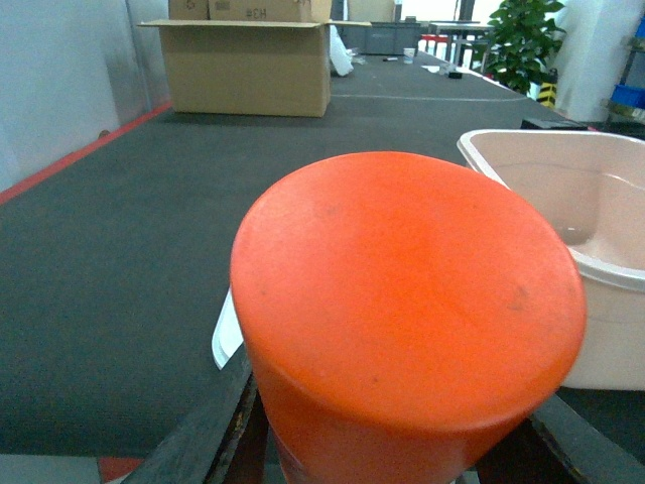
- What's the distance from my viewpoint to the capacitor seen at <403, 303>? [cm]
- 6.0 cm
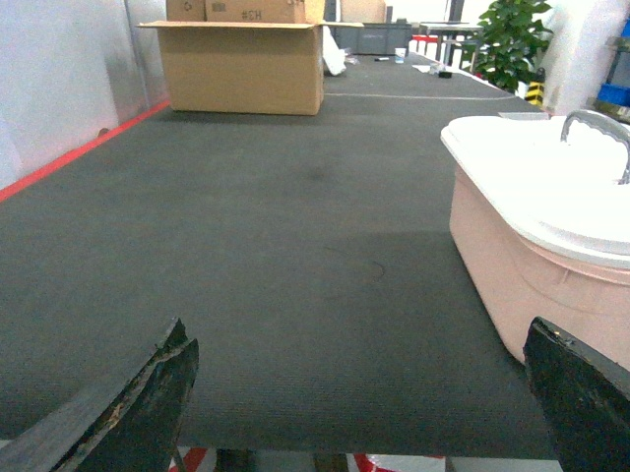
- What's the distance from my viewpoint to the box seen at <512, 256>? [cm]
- 34.3 cm
